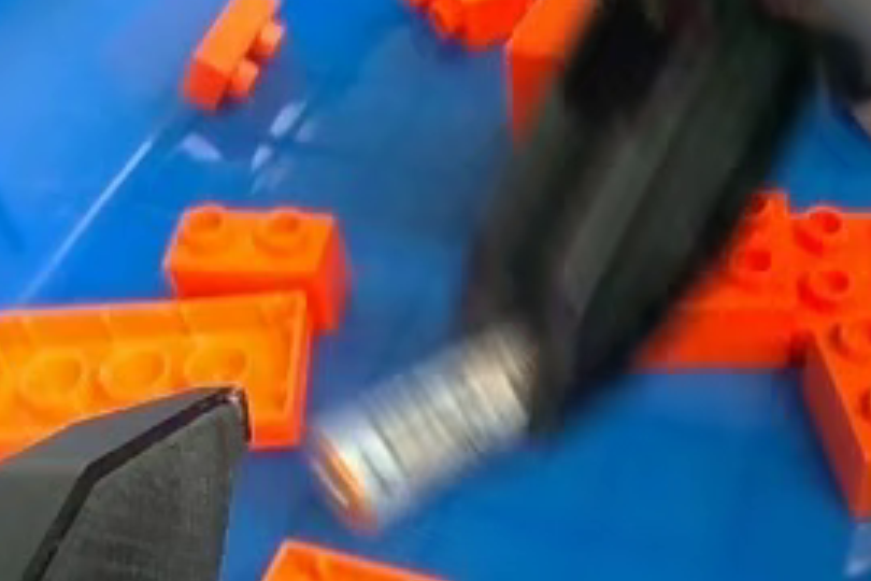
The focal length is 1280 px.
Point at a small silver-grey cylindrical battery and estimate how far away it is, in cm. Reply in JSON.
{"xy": [453, 411], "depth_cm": 17.7}
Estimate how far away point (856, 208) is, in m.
0.264
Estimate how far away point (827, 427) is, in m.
0.223
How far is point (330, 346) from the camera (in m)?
0.250
